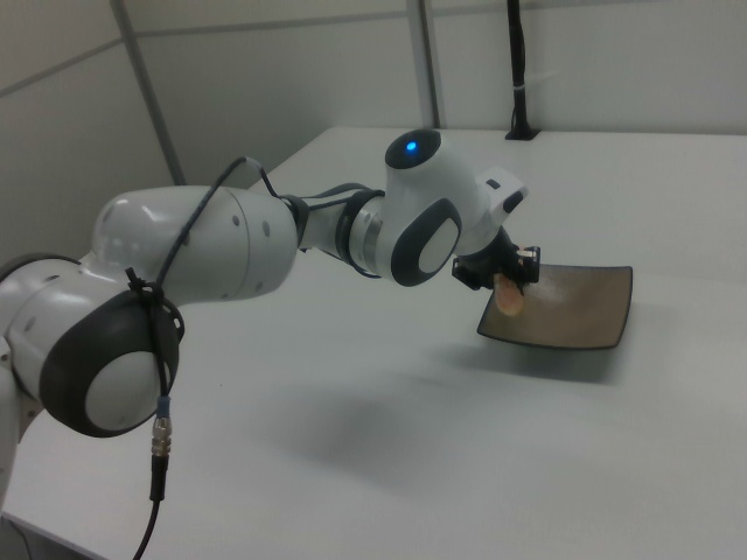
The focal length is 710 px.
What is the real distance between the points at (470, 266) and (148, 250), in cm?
49.6
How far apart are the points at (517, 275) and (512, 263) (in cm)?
4.1
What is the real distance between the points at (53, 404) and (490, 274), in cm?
64.7
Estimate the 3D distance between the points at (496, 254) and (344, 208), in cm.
22.2
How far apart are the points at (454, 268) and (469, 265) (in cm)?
7.5
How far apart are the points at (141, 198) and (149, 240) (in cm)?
4.1
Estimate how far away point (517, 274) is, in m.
1.03
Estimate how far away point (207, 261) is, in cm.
61.2
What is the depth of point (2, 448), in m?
0.55
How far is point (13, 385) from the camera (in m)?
0.56
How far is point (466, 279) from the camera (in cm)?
104.3
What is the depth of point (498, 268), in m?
0.99
